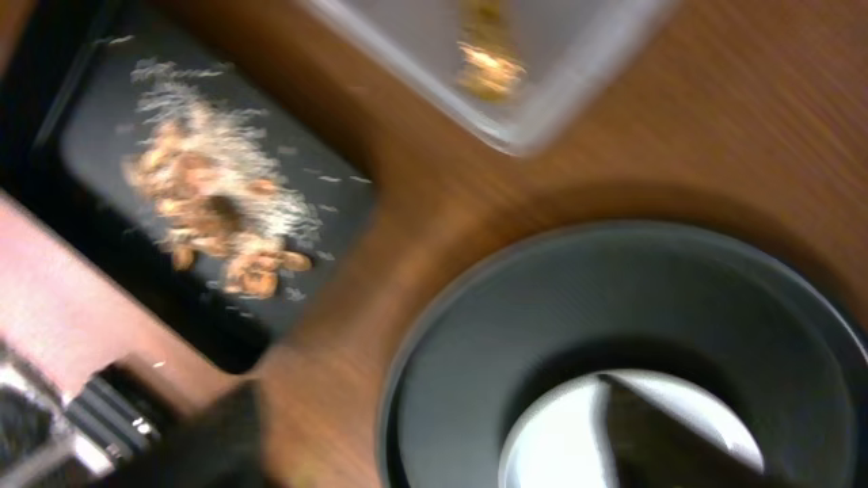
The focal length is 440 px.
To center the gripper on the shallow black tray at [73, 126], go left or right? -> left
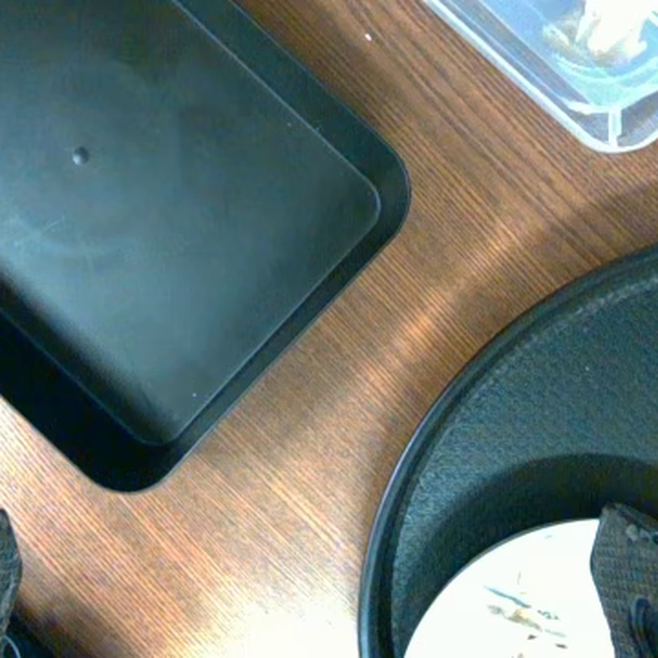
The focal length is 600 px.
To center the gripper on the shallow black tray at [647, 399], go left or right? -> right
